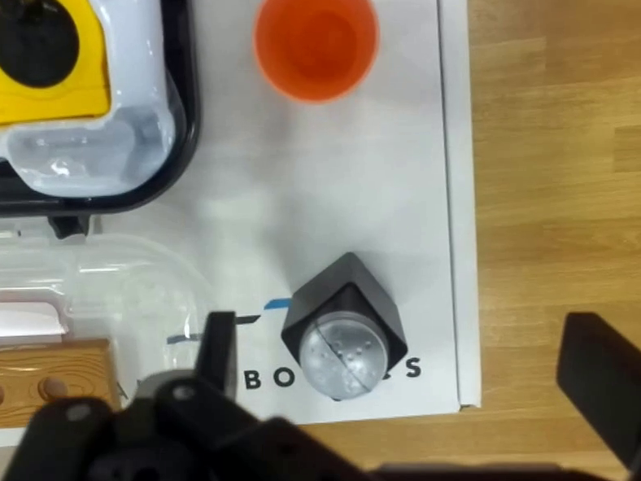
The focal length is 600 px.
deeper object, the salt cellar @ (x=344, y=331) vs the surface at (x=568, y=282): the surface at (x=568, y=282)
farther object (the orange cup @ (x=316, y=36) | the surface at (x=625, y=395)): the orange cup @ (x=316, y=36)
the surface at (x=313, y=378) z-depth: 20.7 cm
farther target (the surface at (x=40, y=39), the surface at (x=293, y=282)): the surface at (x=293, y=282)
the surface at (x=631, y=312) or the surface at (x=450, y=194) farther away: the surface at (x=631, y=312)
